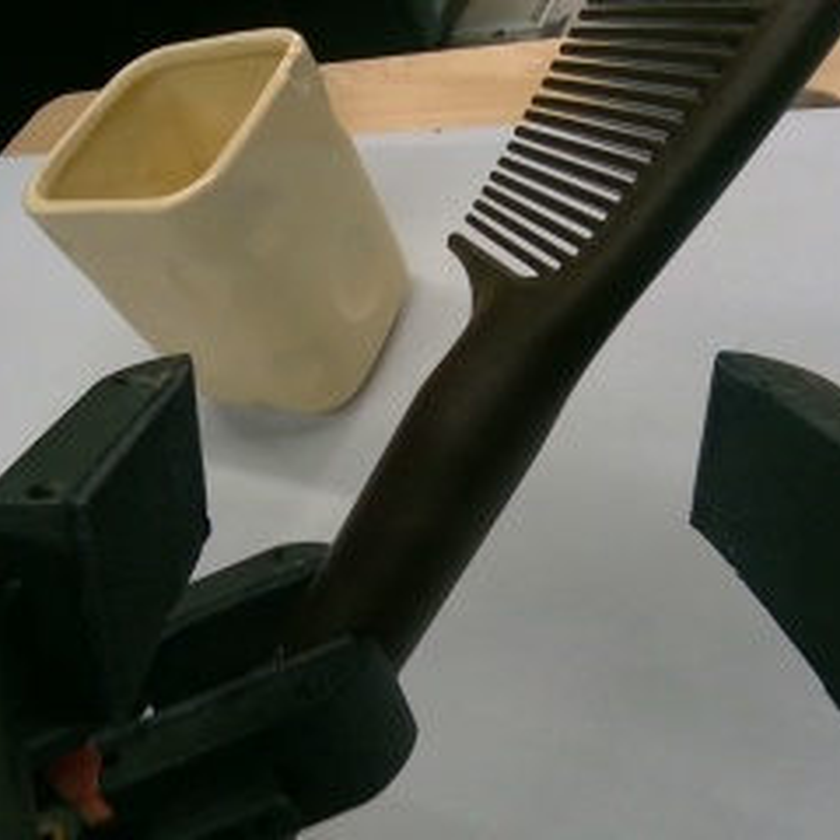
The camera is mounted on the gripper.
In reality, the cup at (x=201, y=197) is 0.13 m wide.
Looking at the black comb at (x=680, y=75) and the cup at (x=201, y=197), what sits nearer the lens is the black comb.
